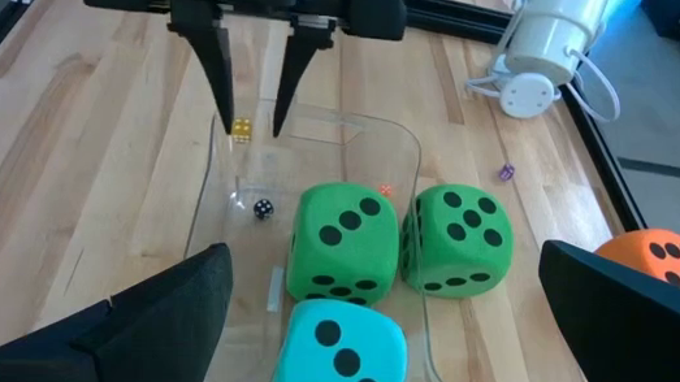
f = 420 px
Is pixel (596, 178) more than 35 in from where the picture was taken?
Nope

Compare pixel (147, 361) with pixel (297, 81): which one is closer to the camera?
Pixel (147, 361)

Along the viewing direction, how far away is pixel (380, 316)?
About 11.1 in

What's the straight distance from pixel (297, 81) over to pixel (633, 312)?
About 9.6 in

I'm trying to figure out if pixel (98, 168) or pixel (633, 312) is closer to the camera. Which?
Pixel (633, 312)

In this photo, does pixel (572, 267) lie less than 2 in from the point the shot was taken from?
Nope

